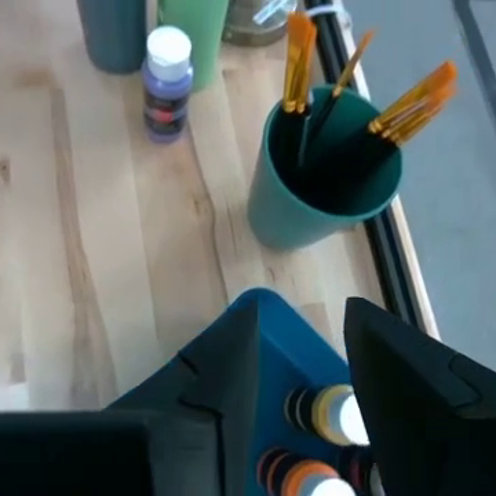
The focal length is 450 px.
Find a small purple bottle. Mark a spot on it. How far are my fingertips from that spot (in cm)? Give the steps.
Where the fingertips would meet: pixel (312, 323), depth ≈ 10.9 cm
Small purple bottle: pixel (166, 68), depth ≈ 28.2 cm
Ahead = object depth - fingertip depth = 28.2 - 10.9 = 17.3 cm
Right of the fingertips ≈ -7.5 cm
Down from the fingertips ≈ -13.1 cm
Total distance = sqrt(ahead^2 + right^2 + down^2) = sqrt(17.3^2 + (-7.5)^2 + (-13.1)^2) = 23.0 cm
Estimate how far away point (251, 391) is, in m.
0.09
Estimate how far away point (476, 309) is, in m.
1.37
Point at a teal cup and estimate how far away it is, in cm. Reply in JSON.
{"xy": [291, 225], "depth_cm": 28.1}
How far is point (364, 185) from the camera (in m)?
0.29
